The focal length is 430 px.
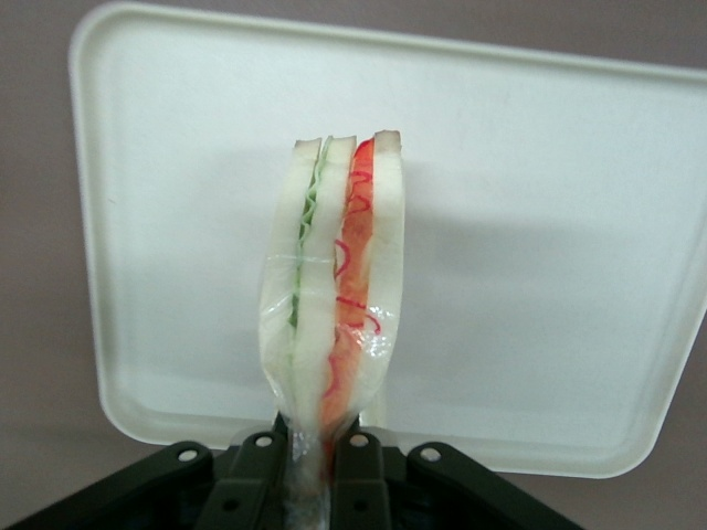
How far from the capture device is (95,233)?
0.847 feet

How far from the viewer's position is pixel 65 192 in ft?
0.833

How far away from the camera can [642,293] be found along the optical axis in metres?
0.272

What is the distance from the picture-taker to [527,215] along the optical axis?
257 millimetres

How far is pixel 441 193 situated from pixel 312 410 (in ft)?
0.548

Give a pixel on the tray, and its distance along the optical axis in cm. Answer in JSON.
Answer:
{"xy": [552, 222], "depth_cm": 25.8}

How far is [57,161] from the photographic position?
249mm

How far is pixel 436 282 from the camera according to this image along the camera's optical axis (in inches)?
10.60

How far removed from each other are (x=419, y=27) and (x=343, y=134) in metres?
0.069

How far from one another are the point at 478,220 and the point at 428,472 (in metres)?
0.182

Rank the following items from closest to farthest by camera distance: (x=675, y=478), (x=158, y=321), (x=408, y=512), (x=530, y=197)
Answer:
(x=408, y=512), (x=530, y=197), (x=158, y=321), (x=675, y=478)

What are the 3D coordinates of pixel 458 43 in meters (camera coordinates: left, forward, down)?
(-0.055, 0.228, -0.122)

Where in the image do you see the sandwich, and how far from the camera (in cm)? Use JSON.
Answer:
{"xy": [329, 286], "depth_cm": 13.3}

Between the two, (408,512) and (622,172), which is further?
(622,172)

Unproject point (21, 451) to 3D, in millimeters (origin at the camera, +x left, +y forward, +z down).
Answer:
(243, 309, 131)

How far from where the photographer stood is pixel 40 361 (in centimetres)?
28.8

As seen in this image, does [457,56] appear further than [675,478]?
No

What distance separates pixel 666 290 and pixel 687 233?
38mm

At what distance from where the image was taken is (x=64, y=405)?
0.298m
